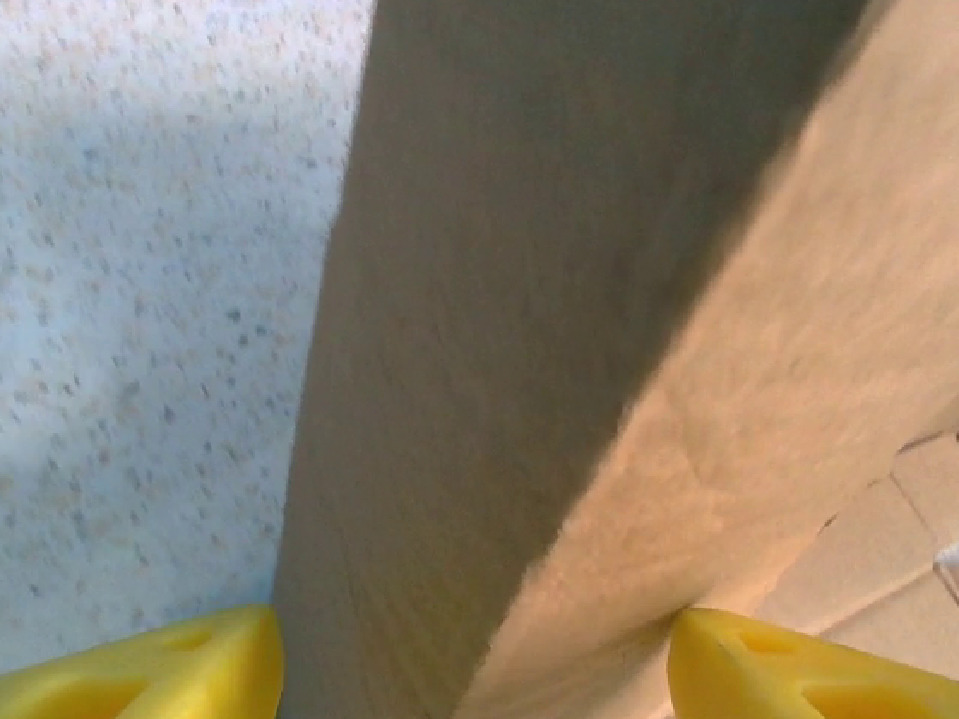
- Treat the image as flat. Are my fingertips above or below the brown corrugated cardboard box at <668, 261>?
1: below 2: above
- 1
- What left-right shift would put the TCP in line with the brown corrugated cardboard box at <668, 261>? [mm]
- 11 millimeters right
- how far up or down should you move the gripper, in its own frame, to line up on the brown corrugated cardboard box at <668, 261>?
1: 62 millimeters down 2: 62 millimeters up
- 2
